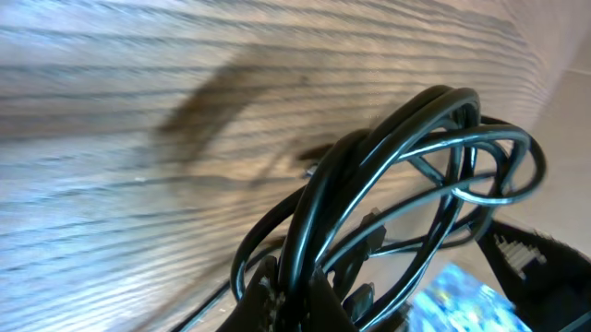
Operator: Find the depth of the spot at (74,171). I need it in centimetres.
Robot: Close to 8.5 centimetres.
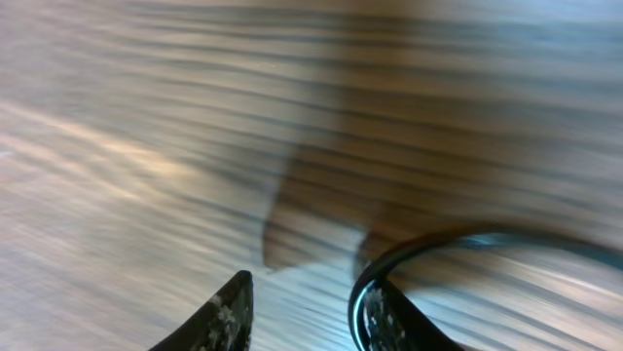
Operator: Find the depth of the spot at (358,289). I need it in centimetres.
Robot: Close to 9.8 centimetres.
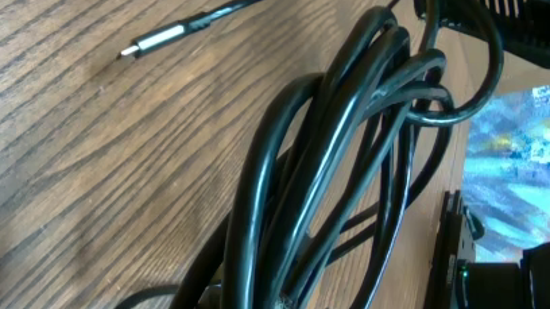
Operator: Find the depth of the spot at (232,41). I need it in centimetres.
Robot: Close to 26.3 centimetres.
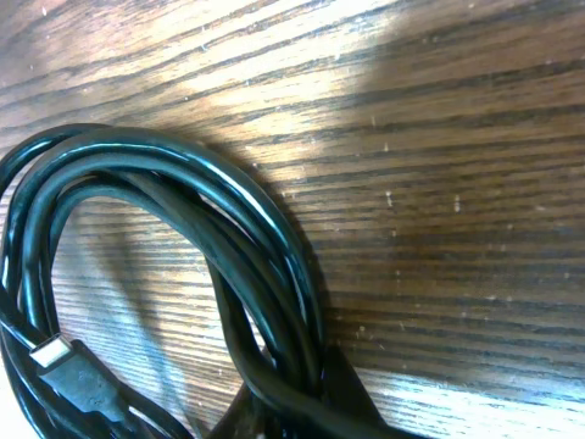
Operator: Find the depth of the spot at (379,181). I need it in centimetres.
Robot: Close to 7.7 centimetres.
